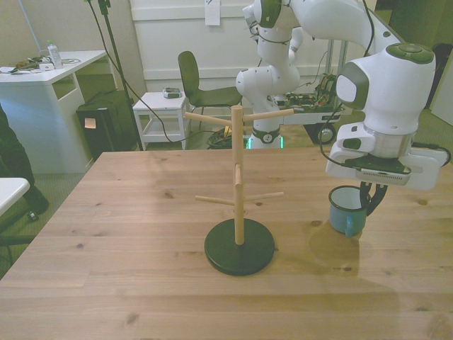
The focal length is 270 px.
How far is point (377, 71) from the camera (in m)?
0.45
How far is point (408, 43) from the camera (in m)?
0.44
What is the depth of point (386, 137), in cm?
47.3
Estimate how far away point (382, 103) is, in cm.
45.3
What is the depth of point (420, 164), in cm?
49.9
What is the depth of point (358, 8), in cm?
59.0
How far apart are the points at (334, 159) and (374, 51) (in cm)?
26.4
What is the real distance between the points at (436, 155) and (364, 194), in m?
0.15
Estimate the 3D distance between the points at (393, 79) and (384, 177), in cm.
19.7
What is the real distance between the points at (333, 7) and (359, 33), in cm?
8.4
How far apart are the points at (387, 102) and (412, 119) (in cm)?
5.3
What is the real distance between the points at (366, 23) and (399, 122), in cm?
27.4
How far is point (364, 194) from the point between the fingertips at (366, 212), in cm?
5.9
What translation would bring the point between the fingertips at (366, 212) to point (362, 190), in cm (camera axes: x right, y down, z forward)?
-2.8, -5.1, -3.7
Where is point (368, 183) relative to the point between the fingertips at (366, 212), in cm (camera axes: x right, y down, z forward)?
-2.2, -6.6, -5.1
